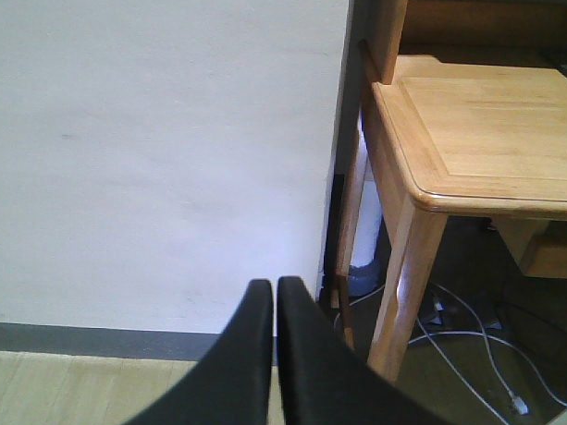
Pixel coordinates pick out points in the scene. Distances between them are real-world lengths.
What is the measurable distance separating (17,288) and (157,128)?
1.831 ft

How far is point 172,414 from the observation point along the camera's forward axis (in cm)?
6.3

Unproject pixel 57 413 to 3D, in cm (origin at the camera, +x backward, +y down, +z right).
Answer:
(-102.3, 44.3, -49.8)

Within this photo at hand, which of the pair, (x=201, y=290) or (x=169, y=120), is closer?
(x=169, y=120)

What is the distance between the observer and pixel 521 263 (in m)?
0.562

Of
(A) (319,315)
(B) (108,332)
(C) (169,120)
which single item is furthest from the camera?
(B) (108,332)

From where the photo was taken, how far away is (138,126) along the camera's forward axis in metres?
0.764

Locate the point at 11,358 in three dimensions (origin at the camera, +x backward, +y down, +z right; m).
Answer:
(-1.133, 0.360, -0.669)

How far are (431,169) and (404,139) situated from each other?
69mm

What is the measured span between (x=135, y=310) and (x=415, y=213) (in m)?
0.763

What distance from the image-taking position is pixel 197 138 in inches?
30.52

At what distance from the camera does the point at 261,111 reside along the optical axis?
0.743 meters

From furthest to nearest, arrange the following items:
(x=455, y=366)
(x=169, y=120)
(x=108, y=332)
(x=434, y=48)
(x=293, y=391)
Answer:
(x=455, y=366)
(x=108, y=332)
(x=434, y=48)
(x=169, y=120)
(x=293, y=391)

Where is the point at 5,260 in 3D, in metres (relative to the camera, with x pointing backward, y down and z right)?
(-0.970, 0.101, -0.591)

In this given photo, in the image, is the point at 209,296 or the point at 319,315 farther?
the point at 209,296

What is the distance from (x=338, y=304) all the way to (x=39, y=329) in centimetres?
73.8

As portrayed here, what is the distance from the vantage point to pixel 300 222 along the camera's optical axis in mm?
884

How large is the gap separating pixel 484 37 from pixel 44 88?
0.791 meters

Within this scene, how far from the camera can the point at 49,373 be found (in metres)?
1.099

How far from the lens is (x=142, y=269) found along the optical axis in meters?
0.973

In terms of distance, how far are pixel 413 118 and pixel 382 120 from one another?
45 mm

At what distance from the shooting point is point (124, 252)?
0.945 m

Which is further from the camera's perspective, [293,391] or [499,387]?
[499,387]
